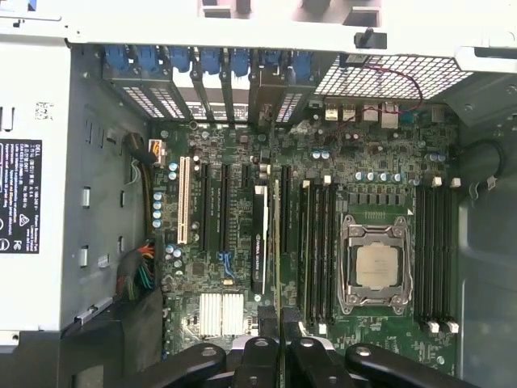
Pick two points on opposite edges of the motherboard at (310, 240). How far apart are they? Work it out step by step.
True span ≈ 30.8 cm
Endpoints: (157, 240), (455, 240)
Span in the image = 455 − 157 = 298 px
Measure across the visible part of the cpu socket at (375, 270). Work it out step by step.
True span ≈ 8.3 cm
Endpoints: (375, 225), (375, 305)
Span in the image = 305 − 225 = 80 px
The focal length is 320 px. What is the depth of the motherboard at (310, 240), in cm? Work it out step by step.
Depth = focal length × true span / span in the image = 320 × 30.8 / 298 = 33.1 cm
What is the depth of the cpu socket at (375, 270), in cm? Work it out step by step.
Depth = focal length × true span / span in the image = 320 × 8.3 / 80 = 33.2 cm
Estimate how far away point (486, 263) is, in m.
0.302
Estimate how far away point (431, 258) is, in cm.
33.3
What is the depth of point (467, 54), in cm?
20.3
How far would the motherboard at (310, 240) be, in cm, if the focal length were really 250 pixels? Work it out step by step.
Depth = focal length × true span / span in the image = 250 × 30.8 / 298 = 25.8 cm
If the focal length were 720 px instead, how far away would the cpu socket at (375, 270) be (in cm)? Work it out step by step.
Depth = focal length × true span / span in the image = 720 × 8.3 / 80 = 74.7 cm
